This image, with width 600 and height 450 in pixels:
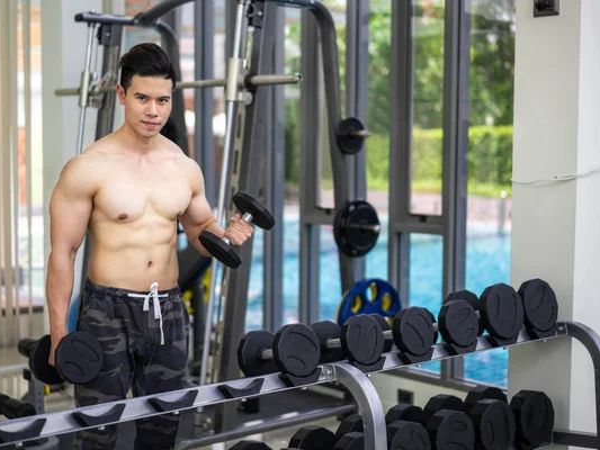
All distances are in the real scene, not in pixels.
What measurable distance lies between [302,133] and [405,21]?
1.09 m

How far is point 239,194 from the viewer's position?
380 cm

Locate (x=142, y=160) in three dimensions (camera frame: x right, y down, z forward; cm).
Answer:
(-38, -16, 387)

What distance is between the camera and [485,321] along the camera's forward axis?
4.51 metres

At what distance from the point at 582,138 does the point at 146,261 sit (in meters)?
1.54

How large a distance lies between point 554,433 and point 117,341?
161 cm

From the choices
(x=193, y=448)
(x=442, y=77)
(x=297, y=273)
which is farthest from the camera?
(x=297, y=273)

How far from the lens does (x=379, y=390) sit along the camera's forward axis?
6.99 metres

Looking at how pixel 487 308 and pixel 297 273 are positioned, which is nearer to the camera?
pixel 487 308

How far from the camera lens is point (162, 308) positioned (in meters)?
3.94

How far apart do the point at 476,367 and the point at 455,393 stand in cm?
16

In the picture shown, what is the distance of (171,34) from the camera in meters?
7.08

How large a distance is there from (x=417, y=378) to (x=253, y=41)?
170 cm

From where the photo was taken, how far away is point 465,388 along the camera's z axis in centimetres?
638

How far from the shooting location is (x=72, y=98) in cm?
813

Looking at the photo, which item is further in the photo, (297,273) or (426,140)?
(297,273)

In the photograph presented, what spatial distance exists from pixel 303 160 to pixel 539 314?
3173 mm

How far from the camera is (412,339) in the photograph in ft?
13.6

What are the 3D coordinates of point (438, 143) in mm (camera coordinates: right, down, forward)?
(580, -342, 6701)

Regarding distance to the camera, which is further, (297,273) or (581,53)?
(297,273)

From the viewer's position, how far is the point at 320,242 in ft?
25.5

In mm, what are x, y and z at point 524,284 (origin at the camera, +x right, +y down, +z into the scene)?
(668, 176, 4771)

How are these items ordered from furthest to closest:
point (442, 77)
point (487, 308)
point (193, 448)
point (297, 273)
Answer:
point (297, 273), point (442, 77), point (193, 448), point (487, 308)
